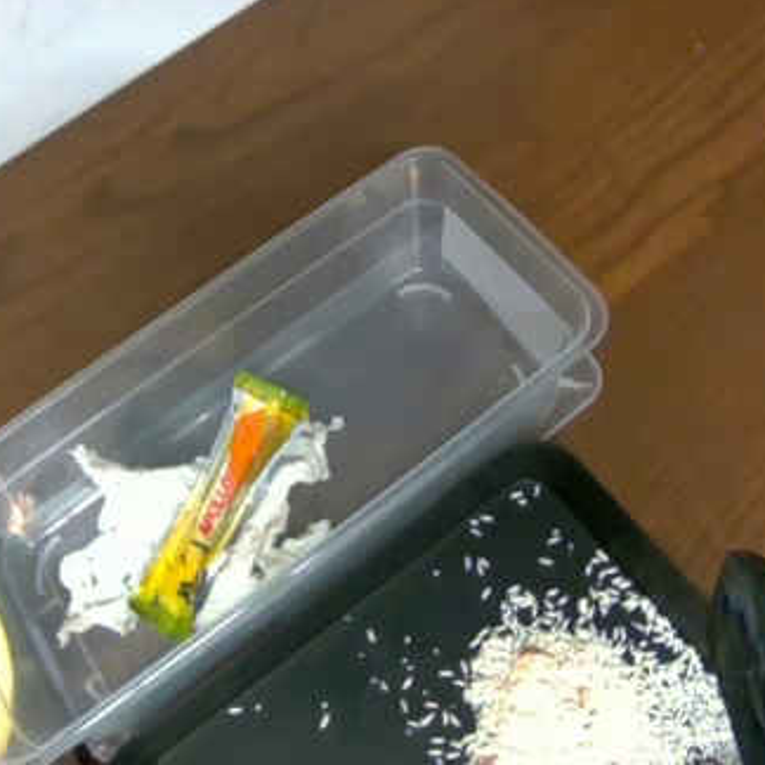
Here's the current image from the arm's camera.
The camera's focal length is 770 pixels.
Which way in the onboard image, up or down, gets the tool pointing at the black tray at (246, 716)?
down
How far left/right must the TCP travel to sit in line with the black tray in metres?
left by 0.038
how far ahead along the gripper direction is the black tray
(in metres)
0.192
